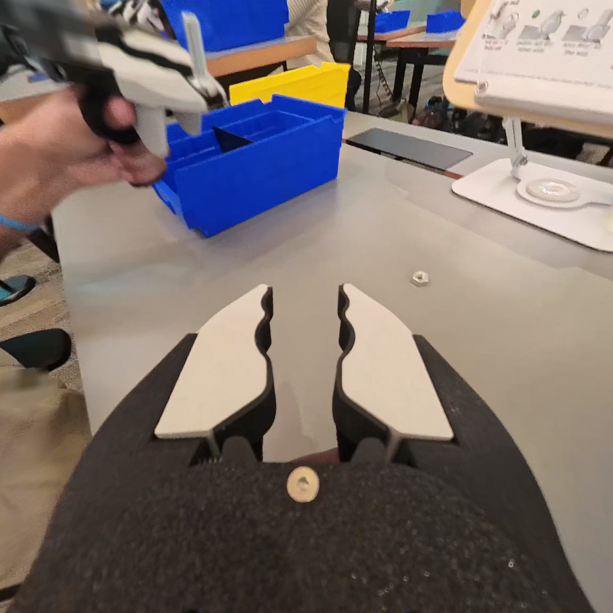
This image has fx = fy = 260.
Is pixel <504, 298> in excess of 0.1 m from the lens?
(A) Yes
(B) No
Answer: (A)
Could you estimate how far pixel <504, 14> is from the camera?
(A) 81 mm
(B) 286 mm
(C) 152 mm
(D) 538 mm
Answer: (B)
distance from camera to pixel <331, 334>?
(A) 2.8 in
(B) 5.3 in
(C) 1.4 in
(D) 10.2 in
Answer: (D)
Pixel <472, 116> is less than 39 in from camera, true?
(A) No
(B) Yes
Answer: (A)
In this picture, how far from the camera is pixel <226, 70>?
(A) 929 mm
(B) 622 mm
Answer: (B)
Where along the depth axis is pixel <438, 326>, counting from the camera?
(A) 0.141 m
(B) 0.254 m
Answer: (B)
